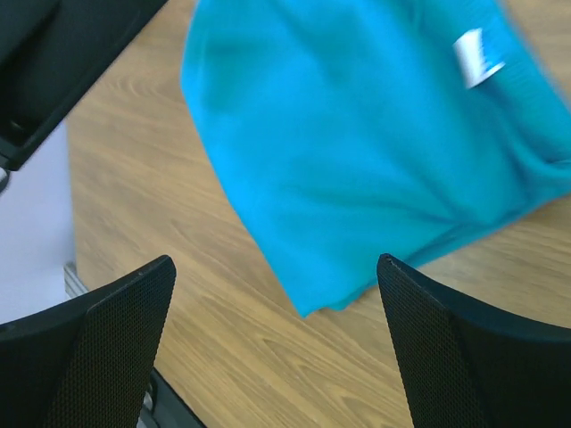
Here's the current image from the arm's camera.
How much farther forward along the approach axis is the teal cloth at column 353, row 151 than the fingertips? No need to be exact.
Approx. 3 inches.
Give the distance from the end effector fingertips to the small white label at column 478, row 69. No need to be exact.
Approx. 5 inches.
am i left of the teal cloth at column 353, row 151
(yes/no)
Yes.
